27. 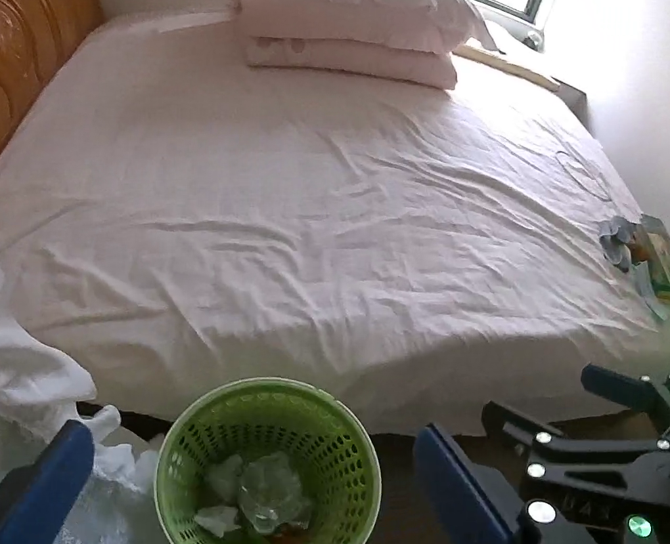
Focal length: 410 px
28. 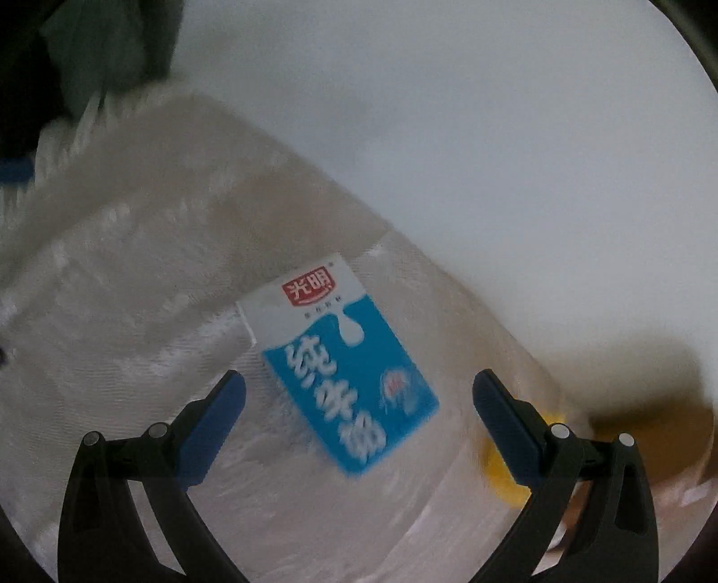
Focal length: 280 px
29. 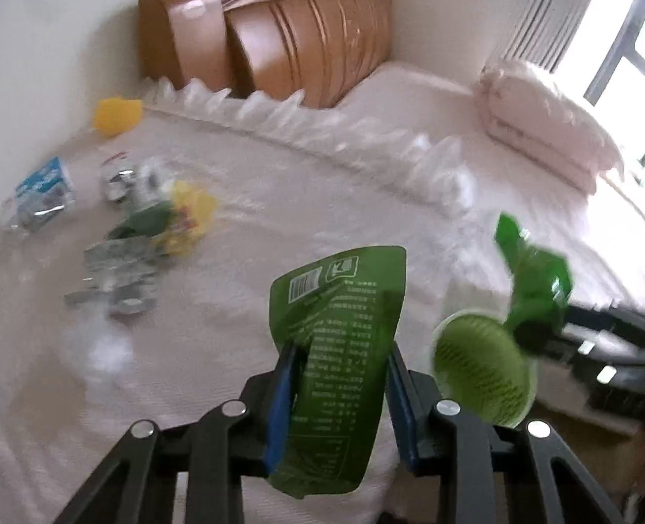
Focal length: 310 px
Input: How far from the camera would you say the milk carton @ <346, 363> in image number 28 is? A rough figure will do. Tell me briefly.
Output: I'd estimate 12 centimetres.
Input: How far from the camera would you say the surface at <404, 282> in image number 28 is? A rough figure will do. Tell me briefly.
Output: I'd estimate 20 centimetres.
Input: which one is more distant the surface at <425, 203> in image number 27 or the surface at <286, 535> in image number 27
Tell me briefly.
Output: The surface at <425, 203> in image number 27.
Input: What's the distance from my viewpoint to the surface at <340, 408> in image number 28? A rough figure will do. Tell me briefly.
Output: That's 11 centimetres.
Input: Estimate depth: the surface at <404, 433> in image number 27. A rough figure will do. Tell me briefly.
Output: About 70 centimetres.
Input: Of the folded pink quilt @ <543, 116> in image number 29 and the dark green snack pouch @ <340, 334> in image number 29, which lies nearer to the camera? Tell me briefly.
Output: Looks like the dark green snack pouch.
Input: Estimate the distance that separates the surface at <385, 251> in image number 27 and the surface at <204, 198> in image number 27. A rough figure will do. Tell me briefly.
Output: It comes to 33 centimetres.
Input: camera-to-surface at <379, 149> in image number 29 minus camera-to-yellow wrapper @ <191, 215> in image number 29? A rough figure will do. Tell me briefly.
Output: My estimate is 9 centimetres.
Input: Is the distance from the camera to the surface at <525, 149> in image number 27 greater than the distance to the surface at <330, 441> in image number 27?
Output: yes
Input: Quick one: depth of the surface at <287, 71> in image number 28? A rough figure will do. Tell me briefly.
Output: 17 centimetres or so.
